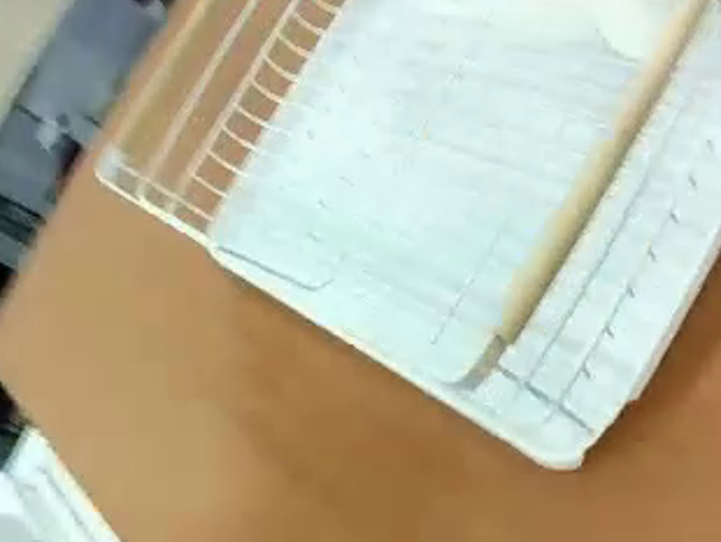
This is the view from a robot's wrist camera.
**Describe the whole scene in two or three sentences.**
A white wire rack sits at an angle on a flat surface, with a pale, flat panel in it and a long beige bar running along one side. Blurry grey and dark shapes are in the background at the upper left, and part of a white object shows in the lower left corner. The picture is tilted and somewhat blurred.

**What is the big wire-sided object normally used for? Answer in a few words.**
Draining and drying dishes

**which one closer to camera, point x=680, y=24 or point x=19, y=194?**
Point x=680, y=24 is closer.

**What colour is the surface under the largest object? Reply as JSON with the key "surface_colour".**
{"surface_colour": "brown"}

**Check which of point x=117, y=410 and the rack at x=475, y=180 is farther from the camera.**
Point x=117, y=410 is deeper.

